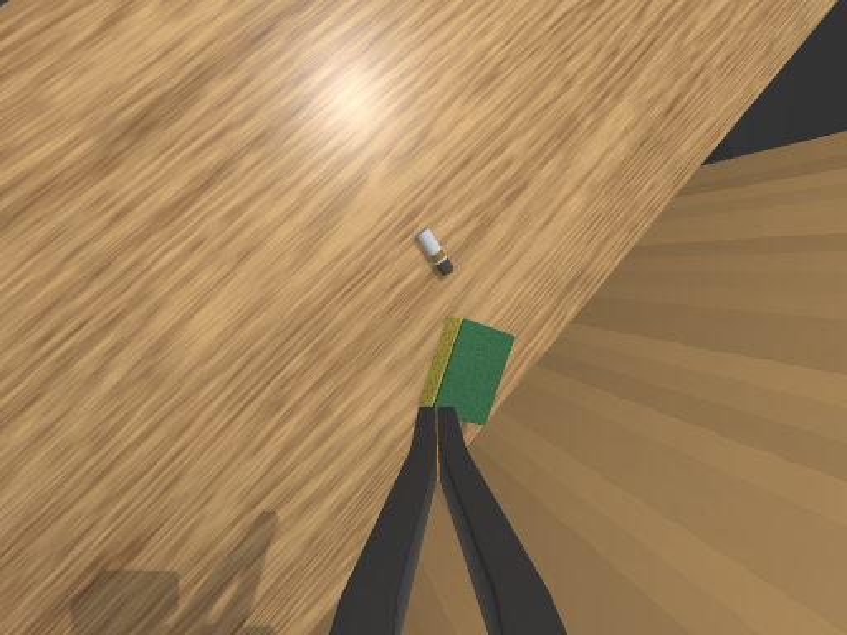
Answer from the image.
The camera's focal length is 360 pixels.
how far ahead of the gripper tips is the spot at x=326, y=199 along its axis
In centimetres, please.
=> Approx. 24.7 centimeters.
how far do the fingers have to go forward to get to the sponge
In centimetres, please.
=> Approx. 20.9 centimeters.
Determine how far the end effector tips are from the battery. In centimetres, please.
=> Approx. 25.8 centimeters.
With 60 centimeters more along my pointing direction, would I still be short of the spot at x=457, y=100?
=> No.
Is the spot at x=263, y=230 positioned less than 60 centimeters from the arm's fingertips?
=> Yes.
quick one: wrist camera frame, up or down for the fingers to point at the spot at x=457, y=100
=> Up.
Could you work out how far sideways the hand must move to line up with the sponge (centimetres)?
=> 3.9 centimeters to the right.
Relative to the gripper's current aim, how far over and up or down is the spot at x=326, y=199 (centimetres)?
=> 9.3 centimeters to the left, then 4.0 centimeters up.
